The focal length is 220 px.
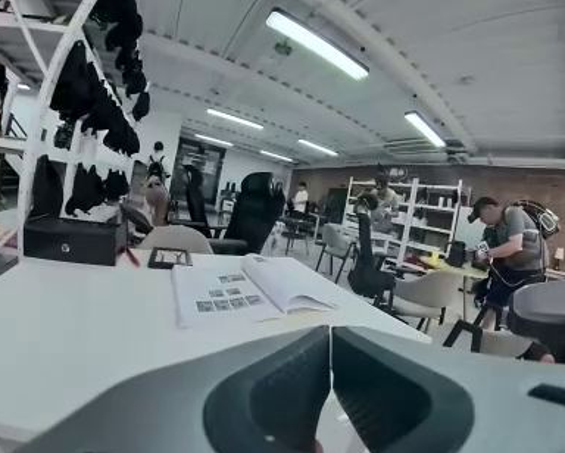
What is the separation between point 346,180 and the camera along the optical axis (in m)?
4.781

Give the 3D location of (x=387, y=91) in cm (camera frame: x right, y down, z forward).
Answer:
(145.8, -197.4, 265.1)

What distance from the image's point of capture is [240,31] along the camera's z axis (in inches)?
84.31

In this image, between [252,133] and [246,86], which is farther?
[252,133]

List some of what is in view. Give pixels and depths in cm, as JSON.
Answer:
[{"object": "book", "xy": [247, 287], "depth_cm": 48.3}]

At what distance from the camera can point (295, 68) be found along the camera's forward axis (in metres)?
2.747

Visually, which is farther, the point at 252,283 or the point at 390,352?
the point at 252,283

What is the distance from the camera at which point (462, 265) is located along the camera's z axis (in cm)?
136.0

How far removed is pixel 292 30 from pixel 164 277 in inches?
85.94

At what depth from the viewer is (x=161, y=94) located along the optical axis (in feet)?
13.830

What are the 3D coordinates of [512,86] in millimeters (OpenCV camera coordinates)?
(2583, -1663, 1429)

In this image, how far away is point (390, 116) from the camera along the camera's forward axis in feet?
11.035

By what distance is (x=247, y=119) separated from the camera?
4414mm

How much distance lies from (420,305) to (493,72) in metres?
2.649

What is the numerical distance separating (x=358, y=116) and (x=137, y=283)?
437.6 cm

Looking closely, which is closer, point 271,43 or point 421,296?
point 421,296

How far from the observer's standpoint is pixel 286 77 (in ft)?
9.960

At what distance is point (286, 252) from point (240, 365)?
12.976 ft
